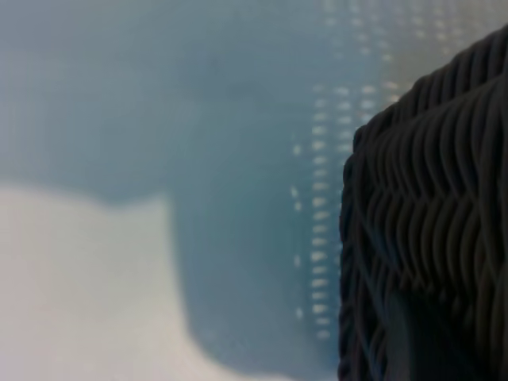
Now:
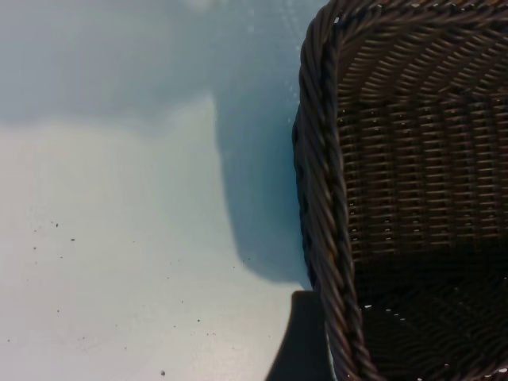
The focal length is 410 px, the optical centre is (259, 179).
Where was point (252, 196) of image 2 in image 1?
[261, 233]
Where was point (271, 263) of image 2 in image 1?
[288, 338]
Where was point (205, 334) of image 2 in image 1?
out of view
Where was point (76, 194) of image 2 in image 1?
out of view
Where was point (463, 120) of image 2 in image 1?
out of view
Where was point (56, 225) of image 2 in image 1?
out of view
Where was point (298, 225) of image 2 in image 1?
[330, 275]
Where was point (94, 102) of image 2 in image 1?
out of view
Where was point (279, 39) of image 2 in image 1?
out of view
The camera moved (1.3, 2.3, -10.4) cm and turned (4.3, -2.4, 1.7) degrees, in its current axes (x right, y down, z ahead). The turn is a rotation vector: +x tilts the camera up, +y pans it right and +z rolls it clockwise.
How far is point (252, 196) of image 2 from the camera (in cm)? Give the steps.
Match in image 1: (261, 233)
Lens distortion: small
Corrected for the turn = (261, 233) rotated by (-4.3, 2.4, -1.7) degrees = (280, 264)
Disparity in y = 264 − 196 = 68 px
Pixels from centre = 264 − 179 = 85 px
Depth = (focal length × move down − pixels from centre × move ahead) ÷ disparity = (410 × 2.3 − 85 × (-10.4)) ÷ 68 = (943 − (-884)) ÷ 68 = 1827 ÷ 68 = 26.9 cm
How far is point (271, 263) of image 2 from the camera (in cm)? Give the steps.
Match in image 1: (288, 338)
Lens distortion: small
Corrected for the turn = (288, 338) rotated by (-4.3, 2.4, -1.7) degrees = (312, 374)
Disparity in y = 374 − 263 = 111 px
Pixels from centre = 374 − 179 = 195 px
Depth = (focal length × move down − pixels from centre × move ahead) ÷ disparity = (410 × 2.3 − 195 × (-10.4)) ÷ 111 = (943 − (-2028)) ÷ 111 = 2971 ÷ 111 = 26.8 cm
